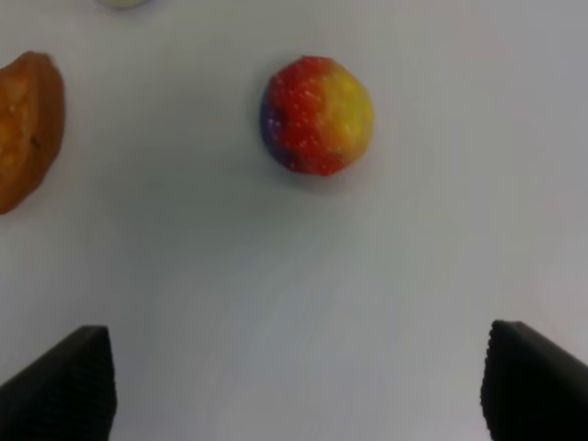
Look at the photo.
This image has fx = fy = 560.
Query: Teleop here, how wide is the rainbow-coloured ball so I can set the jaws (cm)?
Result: 7
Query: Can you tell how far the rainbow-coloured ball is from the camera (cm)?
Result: 31
